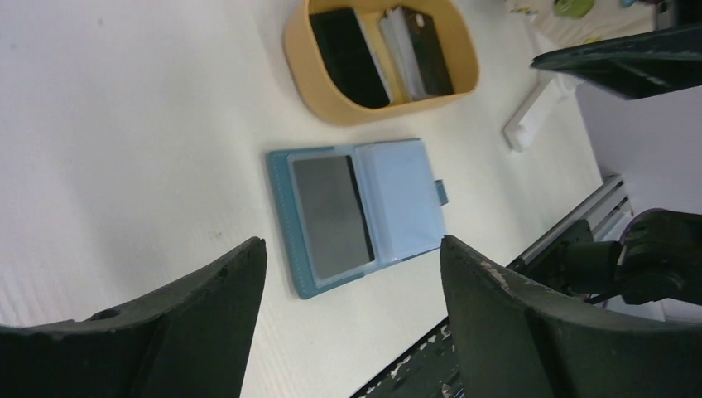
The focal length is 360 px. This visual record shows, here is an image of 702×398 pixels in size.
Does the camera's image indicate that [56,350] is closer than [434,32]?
Yes

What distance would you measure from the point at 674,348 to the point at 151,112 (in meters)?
0.24

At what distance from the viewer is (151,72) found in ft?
0.70

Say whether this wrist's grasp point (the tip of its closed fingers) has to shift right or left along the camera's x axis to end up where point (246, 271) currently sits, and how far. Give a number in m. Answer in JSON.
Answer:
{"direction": "left", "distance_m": 0.035}

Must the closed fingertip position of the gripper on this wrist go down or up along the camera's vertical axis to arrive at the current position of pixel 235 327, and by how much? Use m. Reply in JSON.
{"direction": "down", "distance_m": 0.021}

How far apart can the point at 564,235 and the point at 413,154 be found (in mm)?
288

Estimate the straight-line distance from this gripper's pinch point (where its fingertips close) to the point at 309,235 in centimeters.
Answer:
10.6

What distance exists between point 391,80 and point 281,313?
0.21 metres

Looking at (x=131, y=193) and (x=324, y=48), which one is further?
(x=324, y=48)

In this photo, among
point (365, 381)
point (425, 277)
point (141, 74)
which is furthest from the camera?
point (425, 277)

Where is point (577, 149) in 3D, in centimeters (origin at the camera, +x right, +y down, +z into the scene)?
(34.5, -7.9, 55.6)

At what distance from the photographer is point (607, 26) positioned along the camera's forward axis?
30.0cm

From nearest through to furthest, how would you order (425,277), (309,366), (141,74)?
(141,74)
(309,366)
(425,277)

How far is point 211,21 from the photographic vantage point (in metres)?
0.24

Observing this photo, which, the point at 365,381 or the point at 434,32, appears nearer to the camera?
the point at 365,381

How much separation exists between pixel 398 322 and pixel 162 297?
0.771 ft

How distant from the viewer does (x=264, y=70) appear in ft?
0.85

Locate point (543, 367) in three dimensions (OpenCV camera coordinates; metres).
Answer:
(0.035, 0.032, 0.067)

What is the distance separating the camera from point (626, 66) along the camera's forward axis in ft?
0.65

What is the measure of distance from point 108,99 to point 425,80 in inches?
9.51

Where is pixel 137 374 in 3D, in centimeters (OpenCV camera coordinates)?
(-3.8, 3.0, 6.1)

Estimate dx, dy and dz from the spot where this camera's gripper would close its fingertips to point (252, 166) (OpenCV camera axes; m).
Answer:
(-0.069, -0.042, 0.093)

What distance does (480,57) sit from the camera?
43.2cm

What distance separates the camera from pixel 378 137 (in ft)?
1.03

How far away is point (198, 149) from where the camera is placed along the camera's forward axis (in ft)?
0.73

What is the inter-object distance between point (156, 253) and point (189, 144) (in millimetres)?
68

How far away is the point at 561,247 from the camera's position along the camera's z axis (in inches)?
17.56
